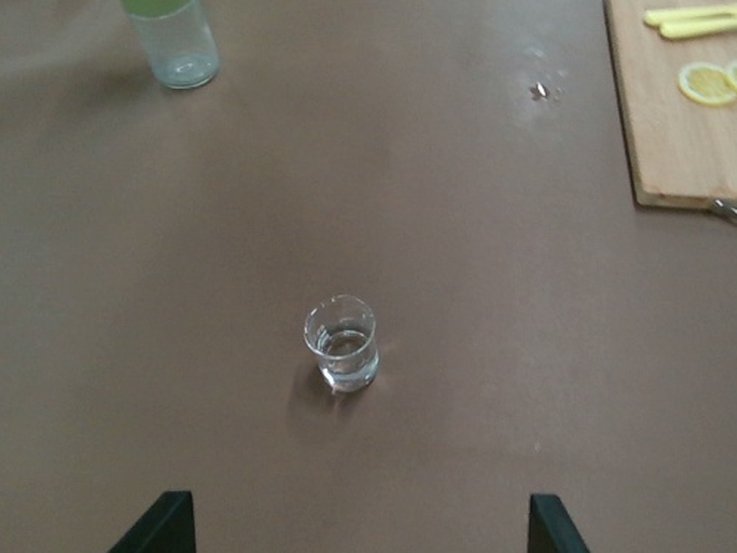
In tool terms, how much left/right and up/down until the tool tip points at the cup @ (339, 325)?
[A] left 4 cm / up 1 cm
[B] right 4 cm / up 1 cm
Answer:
A
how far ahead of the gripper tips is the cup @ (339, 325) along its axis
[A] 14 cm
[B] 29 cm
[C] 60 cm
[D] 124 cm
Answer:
B
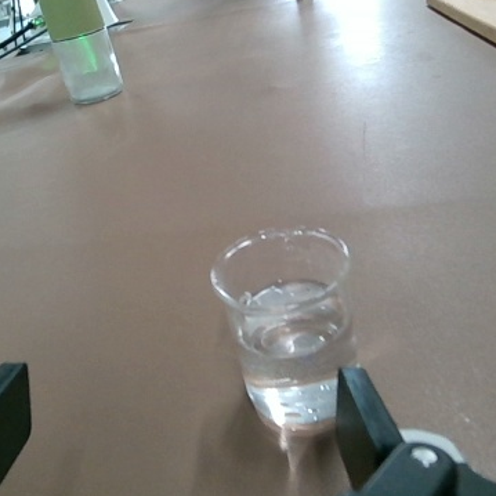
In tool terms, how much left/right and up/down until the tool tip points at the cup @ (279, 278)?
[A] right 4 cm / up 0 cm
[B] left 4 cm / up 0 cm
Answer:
A
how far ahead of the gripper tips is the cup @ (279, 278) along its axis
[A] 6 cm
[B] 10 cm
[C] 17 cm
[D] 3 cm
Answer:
B
